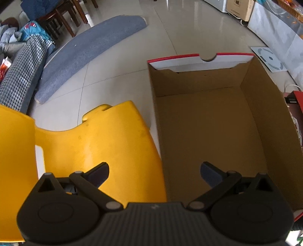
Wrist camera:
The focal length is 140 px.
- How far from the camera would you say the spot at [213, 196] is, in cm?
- ~6.5 centimetres
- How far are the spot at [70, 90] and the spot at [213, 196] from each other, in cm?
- ~89.5 centimetres
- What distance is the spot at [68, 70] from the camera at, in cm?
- ~71.8 centimetres
